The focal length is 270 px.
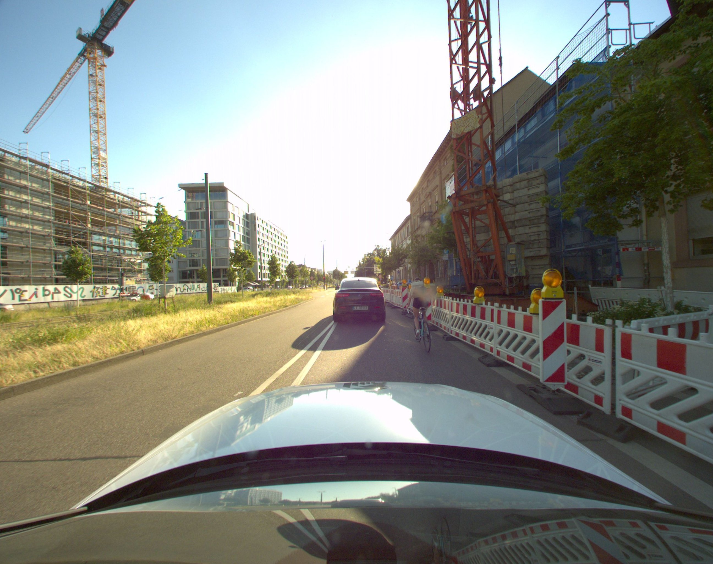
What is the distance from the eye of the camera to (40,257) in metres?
38.9

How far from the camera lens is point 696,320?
11.1 ft

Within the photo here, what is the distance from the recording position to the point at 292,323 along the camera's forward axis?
10170 millimetres

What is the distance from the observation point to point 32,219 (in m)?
36.7

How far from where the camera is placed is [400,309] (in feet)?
49.1

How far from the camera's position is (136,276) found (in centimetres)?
5580

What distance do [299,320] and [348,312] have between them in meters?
2.52

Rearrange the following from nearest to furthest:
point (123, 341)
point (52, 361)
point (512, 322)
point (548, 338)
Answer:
point (548, 338)
point (512, 322)
point (52, 361)
point (123, 341)

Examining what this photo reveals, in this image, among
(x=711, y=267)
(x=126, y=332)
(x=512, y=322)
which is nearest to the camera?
(x=512, y=322)

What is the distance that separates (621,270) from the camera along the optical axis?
322 inches

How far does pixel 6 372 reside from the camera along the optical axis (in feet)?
13.6

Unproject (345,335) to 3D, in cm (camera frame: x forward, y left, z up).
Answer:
(769, 45, -156)

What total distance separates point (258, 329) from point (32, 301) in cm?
4292

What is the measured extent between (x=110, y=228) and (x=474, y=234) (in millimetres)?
78428

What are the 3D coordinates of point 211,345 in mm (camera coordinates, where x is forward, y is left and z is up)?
(6679, 3755, -1607)

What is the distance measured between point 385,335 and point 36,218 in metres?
58.0

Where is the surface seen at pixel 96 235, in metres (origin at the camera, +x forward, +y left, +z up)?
(48.81, 48.54, 8.04)

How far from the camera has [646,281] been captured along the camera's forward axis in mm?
8991

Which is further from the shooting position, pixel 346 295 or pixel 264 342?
pixel 346 295

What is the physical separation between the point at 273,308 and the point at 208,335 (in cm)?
755

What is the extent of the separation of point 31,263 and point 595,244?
5966 cm

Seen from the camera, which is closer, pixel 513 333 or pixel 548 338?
pixel 548 338

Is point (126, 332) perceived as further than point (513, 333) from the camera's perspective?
Yes
